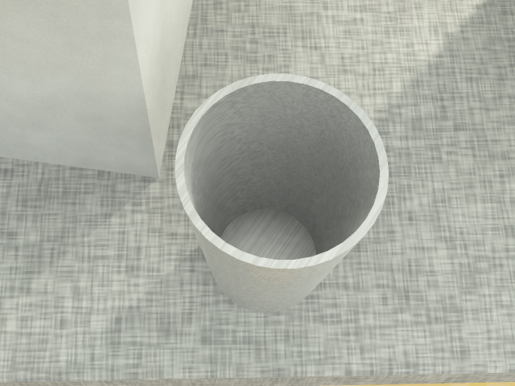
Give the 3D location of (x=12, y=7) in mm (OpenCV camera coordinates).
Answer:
(-79, -60, 260)

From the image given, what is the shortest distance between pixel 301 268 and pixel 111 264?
0.127 metres

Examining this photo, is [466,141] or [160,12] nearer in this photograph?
[160,12]

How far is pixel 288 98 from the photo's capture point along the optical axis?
0.291m

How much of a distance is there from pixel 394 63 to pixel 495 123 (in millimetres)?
58

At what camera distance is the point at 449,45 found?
0.410 metres

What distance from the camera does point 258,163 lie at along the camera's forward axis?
1.085 feet

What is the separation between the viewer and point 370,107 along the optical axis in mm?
395

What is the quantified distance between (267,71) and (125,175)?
0.291 ft

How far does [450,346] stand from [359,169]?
10.7cm

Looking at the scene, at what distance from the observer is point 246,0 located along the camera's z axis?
0.416 meters

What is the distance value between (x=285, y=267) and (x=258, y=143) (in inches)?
2.96

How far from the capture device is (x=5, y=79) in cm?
30.5

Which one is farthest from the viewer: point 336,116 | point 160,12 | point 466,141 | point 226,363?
point 466,141

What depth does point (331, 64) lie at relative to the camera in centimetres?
40.3

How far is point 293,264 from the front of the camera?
0.257m

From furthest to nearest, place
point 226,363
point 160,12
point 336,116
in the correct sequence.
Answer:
point 226,363 > point 160,12 > point 336,116

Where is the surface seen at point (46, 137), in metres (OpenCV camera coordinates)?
(-0.092, -0.024, 0.350)

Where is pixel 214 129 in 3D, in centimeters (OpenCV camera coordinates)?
(-1.6, -2.3, 29.0)

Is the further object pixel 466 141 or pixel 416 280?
pixel 466 141

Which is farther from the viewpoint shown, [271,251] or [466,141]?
[466,141]

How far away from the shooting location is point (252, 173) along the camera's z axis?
336mm
